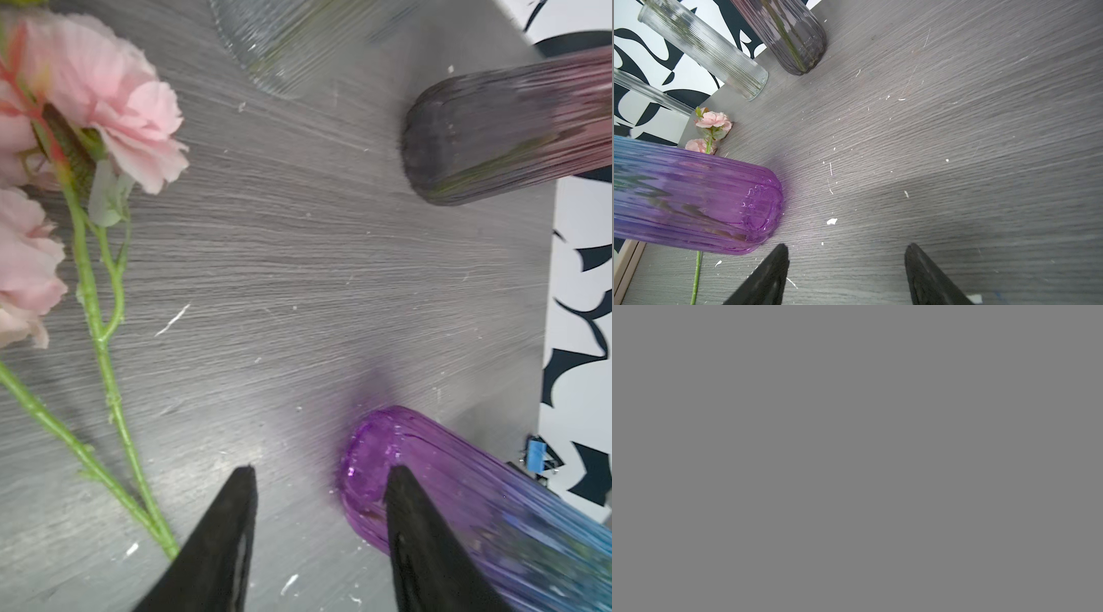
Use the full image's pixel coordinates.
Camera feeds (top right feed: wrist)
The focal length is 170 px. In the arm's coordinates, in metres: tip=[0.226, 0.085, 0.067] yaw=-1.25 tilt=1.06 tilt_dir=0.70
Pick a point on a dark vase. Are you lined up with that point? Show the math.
Dark vase: pixel (793, 34)
Where the gripper would land, going straight down: (889, 249)
Offset right in the image ≈ -0.094 m
Offset up in the image ≈ 0.272 m
Image right, in the arm's axes = (cos(yaw), sin(yaw)) = (cos(-1.25), sin(-1.25)) = (0.315, -0.949)
Image up, in the arm's axes = (-sin(yaw), cos(yaw)) = (0.949, 0.315)
Move = offset right × image right + offset up × image up = -0.094 × (0.315, -0.949) + 0.272 × (0.949, 0.315) = (0.229, 0.175) m
Target = tip + move = (0.226, 0.085) + (0.229, 0.175) = (0.455, 0.260) m
Length of the move = √(0.229² + 0.175²) = 0.288 m
Lined up (within 0.02 m)? 0.288 ≥ 0.02, so no
